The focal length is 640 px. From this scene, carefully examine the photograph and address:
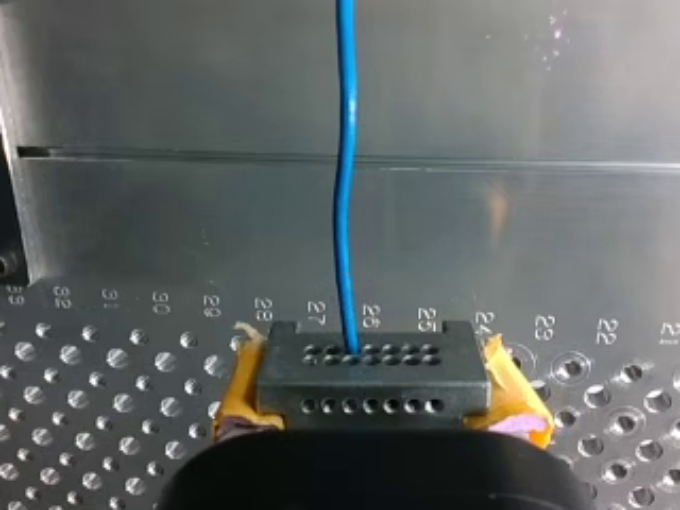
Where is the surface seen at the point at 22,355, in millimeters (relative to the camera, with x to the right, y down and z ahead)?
(-128, 41, 263)

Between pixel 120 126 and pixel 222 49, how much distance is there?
0.151 ft

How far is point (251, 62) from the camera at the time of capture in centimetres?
20.9

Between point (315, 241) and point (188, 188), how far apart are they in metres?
0.05

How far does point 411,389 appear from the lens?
0.356 ft

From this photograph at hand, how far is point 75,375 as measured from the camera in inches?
10.29

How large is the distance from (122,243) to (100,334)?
0.04 metres

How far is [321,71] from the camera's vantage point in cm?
20.5

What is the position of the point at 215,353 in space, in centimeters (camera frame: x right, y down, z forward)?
(-4.8, 3.8, 24.5)

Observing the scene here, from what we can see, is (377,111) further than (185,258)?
No

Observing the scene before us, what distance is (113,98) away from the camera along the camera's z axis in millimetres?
222

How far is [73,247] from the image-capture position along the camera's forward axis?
0.798 feet

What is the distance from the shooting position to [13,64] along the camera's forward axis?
225mm

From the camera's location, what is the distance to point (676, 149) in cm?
19.1

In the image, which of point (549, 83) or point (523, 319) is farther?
point (523, 319)

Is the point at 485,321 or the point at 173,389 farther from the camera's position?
the point at 173,389

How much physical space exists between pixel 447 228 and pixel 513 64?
0.06 meters
